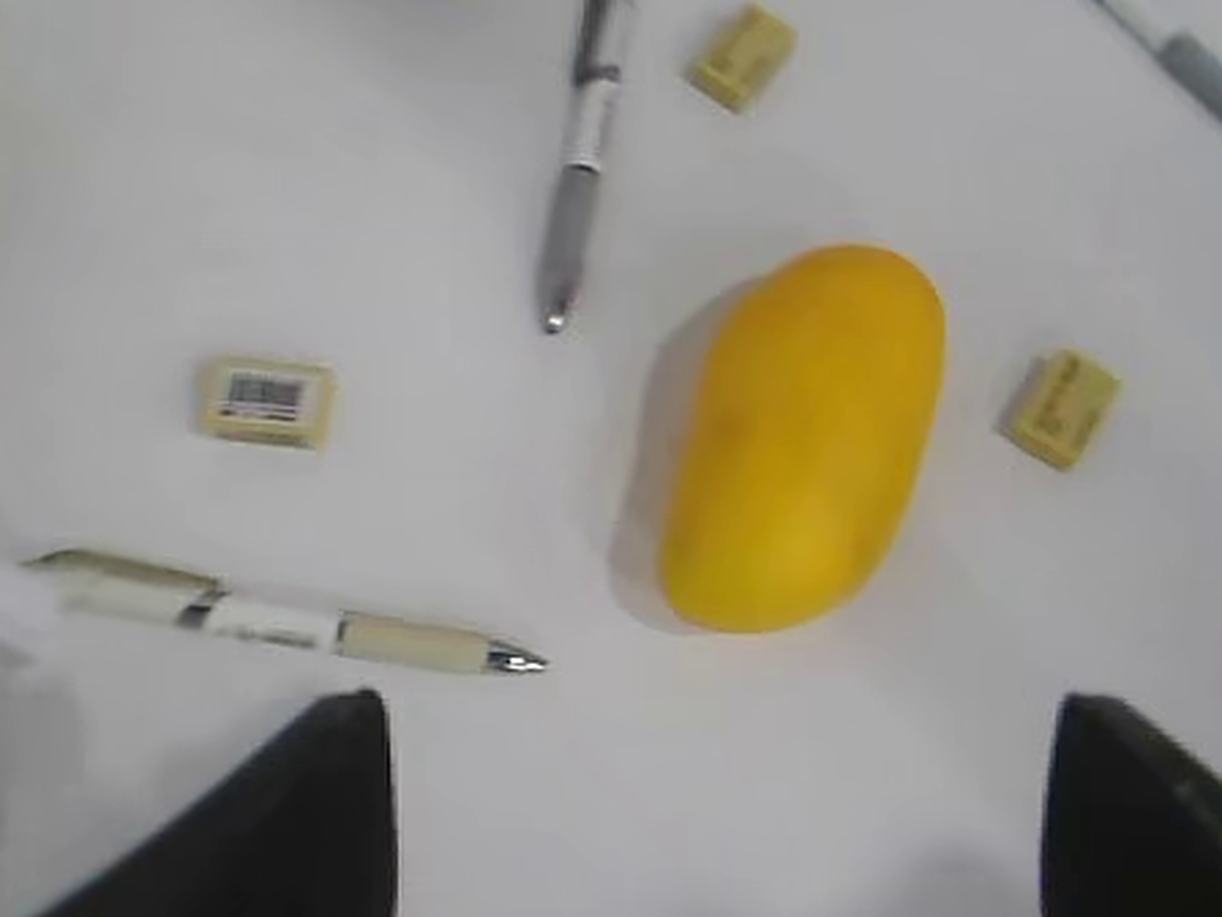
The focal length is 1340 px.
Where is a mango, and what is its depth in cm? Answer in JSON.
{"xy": [803, 435], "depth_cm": 34.3}
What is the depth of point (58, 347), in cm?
37.6
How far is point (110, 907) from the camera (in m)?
0.082
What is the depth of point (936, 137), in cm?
43.9
